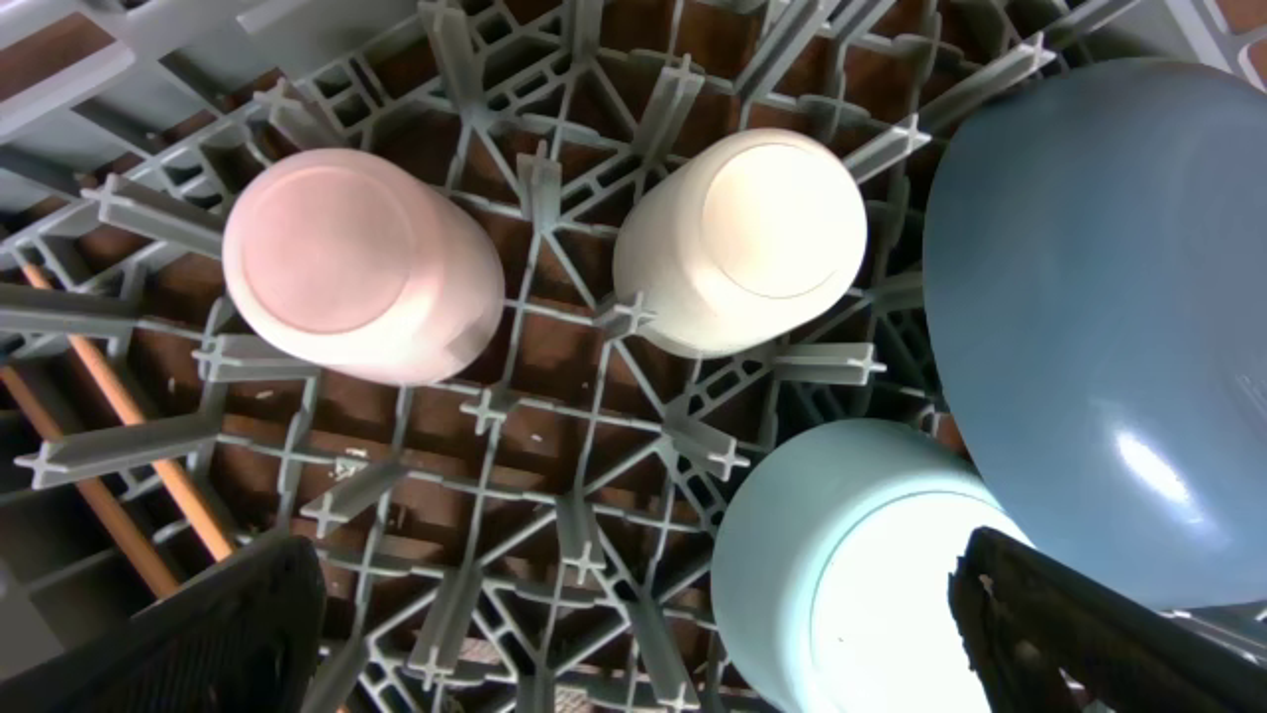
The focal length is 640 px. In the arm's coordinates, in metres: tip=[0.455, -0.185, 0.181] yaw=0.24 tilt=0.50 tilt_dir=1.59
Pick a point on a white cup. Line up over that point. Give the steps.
White cup: at (741, 244)
Spot straight below the gripper: (579, 464)
Gap right in the image ~ 0.040 m
Gap up in the image ~ 0.070 m
Image right, in the arm's axes = (cos(yaw), sin(yaw)) = (cos(0.24), sin(0.24)) = (0.971, 0.238)
Image up, in the arm's axes = (-sin(yaw), cos(yaw)) = (-0.238, 0.971)
Move = gap right * image right + gap up * image up = 0.040 * (0.971, 0.238) + 0.070 * (-0.238, 0.971) = (0.022, 0.077) m
Goal = tip + move = (0.455, -0.185) + (0.022, 0.077) = (0.477, -0.108) m
Distance to move = sqrt(0.022**2 + 0.077**2) = 0.080 m
Lined up before the move (within 0.02 m)? 0.080 >= 0.02, so no
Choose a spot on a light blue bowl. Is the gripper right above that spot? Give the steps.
Light blue bowl: at (1097, 224)
Spot straight below the gripper: (579, 464)
Gap right in the image ~ 0.146 m
Gap up in the image ~ 0.079 m
Image right, in the arm's axes = (cos(yaw), sin(yaw)) = (cos(0.24), sin(0.24)) = (0.971, 0.238)
Image up, in the arm's axes = (-sin(yaw), cos(yaw)) = (-0.238, 0.971)
Move = gap right * image right + gap up * image up = 0.146 * (0.971, 0.238) + 0.079 * (-0.238, 0.971) = (0.123, 0.111) m
Goal = tip + move = (0.455, -0.185) + (0.123, 0.111) = (0.578, -0.074) m
Distance to move = sqrt(0.123**2 + 0.111**2) = 0.166 m
Lined up (within 0.02 m)? 0.166 >= 0.02, so no
